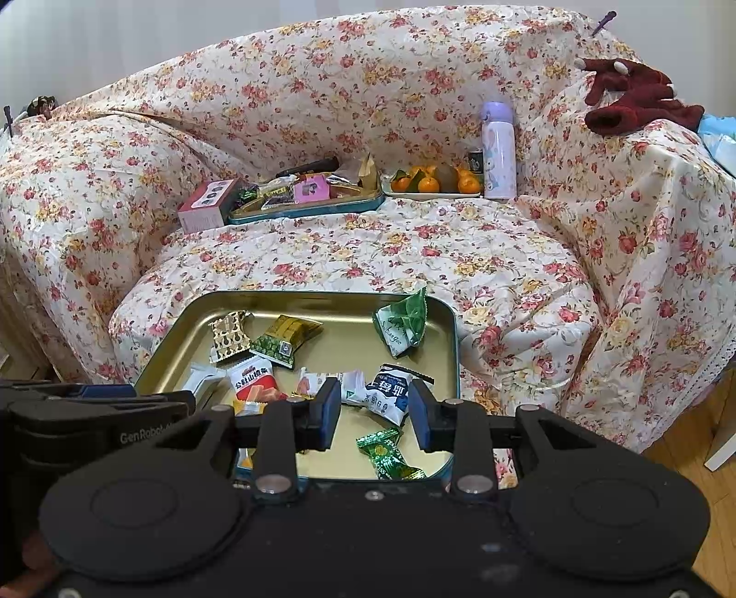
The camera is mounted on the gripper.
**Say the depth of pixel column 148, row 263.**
580 millimeters.

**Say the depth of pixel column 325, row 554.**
40 millimeters.

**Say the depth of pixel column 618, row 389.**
313 millimeters.

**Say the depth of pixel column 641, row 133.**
282 millimeters.

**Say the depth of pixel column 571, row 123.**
430 millimeters.

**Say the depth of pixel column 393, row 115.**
634 millimeters.

